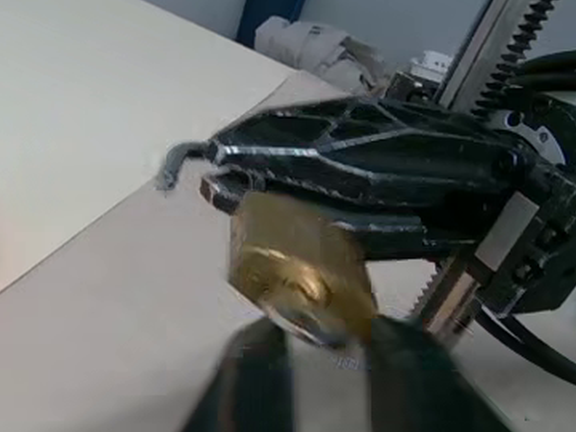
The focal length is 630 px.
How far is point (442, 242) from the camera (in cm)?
14.3
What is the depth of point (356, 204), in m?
0.121
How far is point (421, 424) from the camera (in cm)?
7.2
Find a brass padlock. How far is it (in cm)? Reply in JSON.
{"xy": [298, 272], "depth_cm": 8.9}
